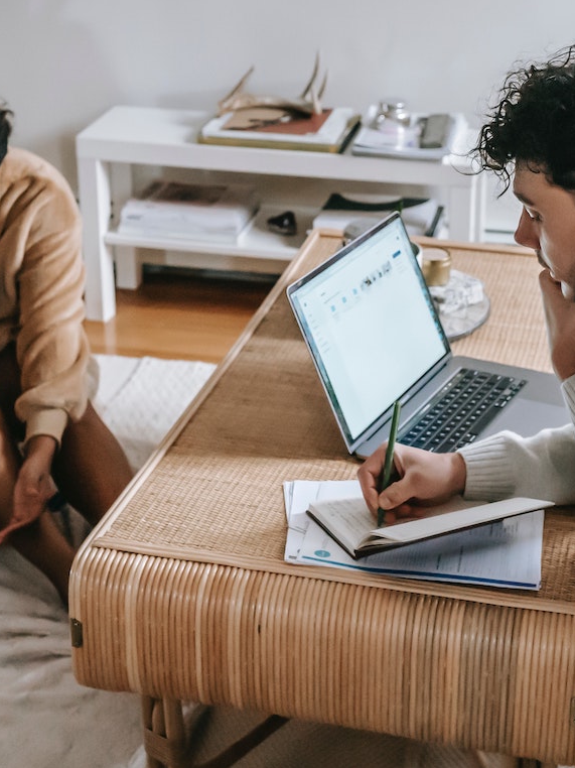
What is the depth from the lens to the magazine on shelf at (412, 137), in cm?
295.3
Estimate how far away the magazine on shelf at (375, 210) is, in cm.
306.4
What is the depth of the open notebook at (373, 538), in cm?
134.6
